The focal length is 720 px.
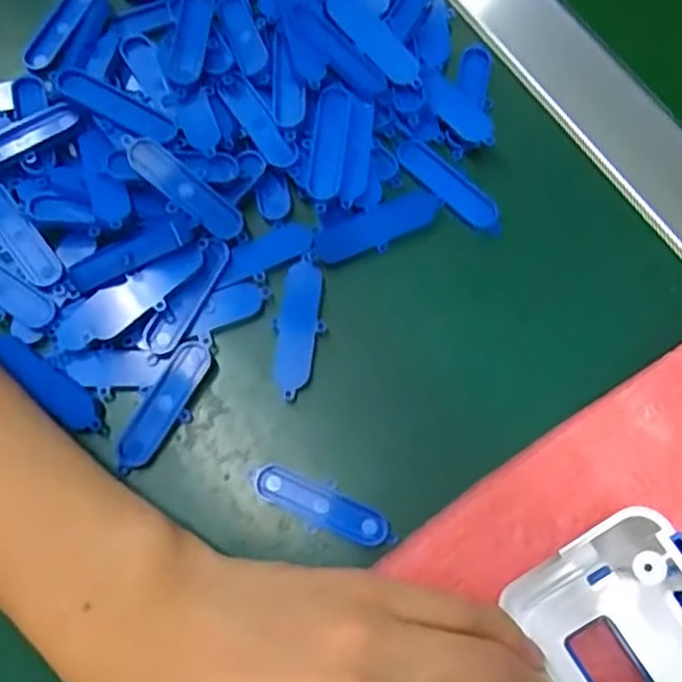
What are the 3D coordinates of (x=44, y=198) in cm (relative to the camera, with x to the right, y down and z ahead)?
(-12.2, -5.8, 29.6)

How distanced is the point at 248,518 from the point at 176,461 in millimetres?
36

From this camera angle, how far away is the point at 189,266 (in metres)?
0.29

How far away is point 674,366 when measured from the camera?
274 mm

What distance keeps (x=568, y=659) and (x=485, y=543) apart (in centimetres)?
4.6

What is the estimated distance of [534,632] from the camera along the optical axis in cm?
24.6

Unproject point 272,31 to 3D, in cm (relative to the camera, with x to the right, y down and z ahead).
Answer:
(-3.0, -13.7, 31.8)

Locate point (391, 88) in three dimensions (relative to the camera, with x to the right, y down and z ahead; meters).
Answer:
(0.022, -0.109, 0.312)

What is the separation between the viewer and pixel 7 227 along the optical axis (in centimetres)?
29.7

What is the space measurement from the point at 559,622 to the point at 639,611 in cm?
2.7

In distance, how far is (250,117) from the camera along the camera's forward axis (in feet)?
1.00

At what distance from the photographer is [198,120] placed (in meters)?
0.30

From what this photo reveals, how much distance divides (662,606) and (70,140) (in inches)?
11.51

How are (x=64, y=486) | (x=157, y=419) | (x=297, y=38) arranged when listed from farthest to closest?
(x=297, y=38), (x=157, y=419), (x=64, y=486)

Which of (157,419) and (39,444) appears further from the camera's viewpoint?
(157,419)

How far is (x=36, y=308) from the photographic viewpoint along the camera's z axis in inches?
11.53

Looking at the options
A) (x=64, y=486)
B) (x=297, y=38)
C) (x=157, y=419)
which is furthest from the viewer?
(x=297, y=38)

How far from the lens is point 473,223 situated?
11.95 inches

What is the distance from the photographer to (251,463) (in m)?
0.28

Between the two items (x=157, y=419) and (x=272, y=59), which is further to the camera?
(x=272, y=59)

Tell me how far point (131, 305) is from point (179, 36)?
12.6 cm

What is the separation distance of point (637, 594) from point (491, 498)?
0.187 feet

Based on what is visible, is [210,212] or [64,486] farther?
[210,212]
